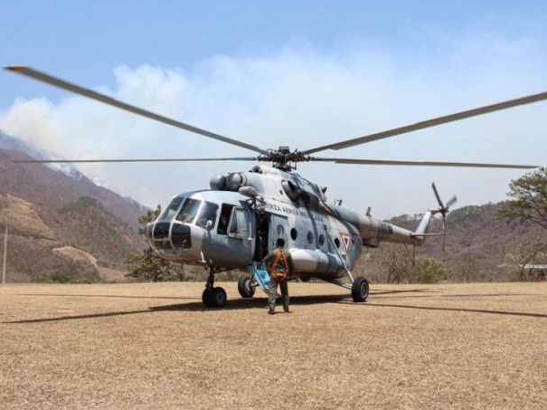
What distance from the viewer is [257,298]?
1742cm

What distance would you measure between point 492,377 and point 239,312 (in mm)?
6925

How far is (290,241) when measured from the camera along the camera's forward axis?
14820mm

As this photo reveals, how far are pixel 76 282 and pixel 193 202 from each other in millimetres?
28040

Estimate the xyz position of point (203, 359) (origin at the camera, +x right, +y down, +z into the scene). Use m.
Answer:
(-0.82, 1.82, 6.82)

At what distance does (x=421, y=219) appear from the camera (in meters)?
22.6

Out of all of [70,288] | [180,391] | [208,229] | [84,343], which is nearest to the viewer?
[180,391]

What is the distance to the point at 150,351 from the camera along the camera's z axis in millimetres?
7303

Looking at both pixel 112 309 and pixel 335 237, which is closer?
pixel 112 309

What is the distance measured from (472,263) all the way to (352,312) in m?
51.7

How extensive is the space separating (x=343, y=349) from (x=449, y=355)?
1.32m

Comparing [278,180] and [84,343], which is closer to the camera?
[84,343]

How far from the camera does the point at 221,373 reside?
6133 millimetres

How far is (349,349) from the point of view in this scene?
24.9 feet

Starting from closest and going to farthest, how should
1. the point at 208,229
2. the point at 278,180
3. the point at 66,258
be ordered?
the point at 208,229
the point at 278,180
the point at 66,258

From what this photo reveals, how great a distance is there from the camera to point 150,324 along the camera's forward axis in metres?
9.96

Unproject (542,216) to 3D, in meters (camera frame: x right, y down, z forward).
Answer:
(19.85, 0.86, 43.17)

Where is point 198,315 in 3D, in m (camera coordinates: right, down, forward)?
(-1.49, 2.18, 11.44)

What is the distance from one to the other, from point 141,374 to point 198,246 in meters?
6.35

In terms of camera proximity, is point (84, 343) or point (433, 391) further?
point (84, 343)

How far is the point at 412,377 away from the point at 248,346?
249 cm

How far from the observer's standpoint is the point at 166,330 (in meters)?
9.18

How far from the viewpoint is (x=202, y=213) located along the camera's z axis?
12663 mm
